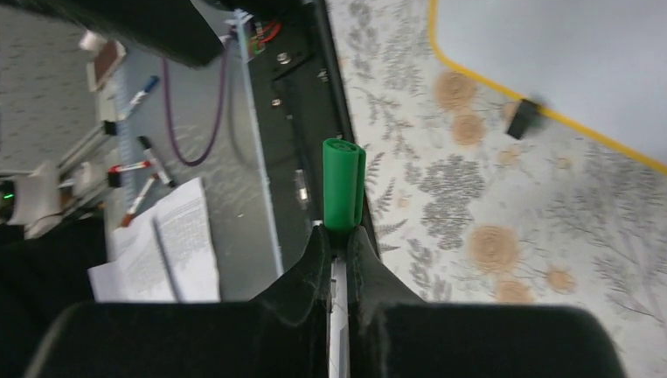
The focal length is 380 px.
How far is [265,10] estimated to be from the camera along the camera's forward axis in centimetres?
46.3

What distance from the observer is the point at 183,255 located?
0.579 metres

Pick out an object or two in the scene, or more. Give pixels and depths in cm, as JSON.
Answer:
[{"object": "marker", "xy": [343, 184], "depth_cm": 12.8}]

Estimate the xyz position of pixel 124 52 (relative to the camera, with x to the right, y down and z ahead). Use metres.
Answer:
(-0.412, -0.270, 0.748)

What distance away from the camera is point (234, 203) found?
1.707 ft

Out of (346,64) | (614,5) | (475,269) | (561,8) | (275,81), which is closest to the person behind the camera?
(614,5)

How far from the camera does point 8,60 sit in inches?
73.76

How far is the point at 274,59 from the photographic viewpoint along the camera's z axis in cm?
48.3

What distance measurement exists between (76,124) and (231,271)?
6.350 feet

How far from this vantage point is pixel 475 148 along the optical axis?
12.97 inches

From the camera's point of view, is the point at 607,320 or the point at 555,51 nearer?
the point at 555,51

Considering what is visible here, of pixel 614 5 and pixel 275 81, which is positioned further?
pixel 275 81

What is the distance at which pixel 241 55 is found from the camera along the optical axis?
0.528 metres

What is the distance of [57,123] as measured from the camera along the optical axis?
1.917m

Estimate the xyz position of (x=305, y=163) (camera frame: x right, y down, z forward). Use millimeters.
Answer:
(-33, -30, 446)

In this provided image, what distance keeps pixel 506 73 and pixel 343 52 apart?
0.198 metres

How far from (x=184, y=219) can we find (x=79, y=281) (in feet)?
1.438

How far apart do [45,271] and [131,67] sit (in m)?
0.474
